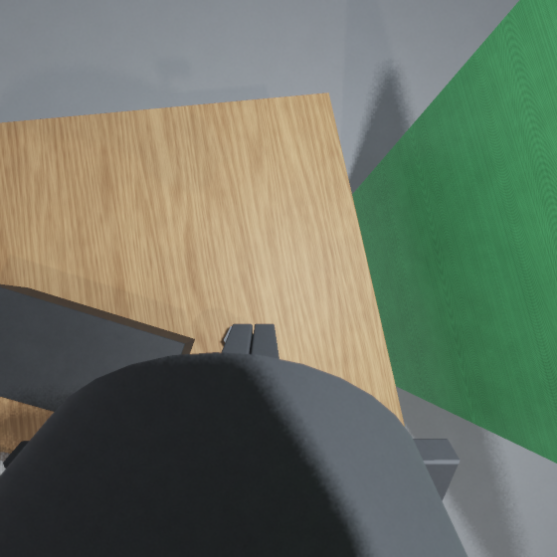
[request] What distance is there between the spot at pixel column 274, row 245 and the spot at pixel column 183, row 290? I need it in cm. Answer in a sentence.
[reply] The actual distance between the spot at pixel column 274, row 245 and the spot at pixel column 183, row 290 is close to 16.0 centimetres.
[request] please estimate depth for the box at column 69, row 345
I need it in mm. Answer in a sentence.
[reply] From the viewpoint of this photo, the box at column 69, row 345 is 342 millimetres away.
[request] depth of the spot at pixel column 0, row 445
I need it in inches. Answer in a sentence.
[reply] The distance from the camera to the spot at pixel column 0, row 445 is 15.0 inches.
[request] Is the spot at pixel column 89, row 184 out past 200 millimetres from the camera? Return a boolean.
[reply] true
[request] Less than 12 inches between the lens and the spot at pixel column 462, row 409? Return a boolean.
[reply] false
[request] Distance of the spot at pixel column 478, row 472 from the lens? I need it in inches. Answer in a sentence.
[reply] The depth of the spot at pixel column 478, row 472 is 45.7 inches.
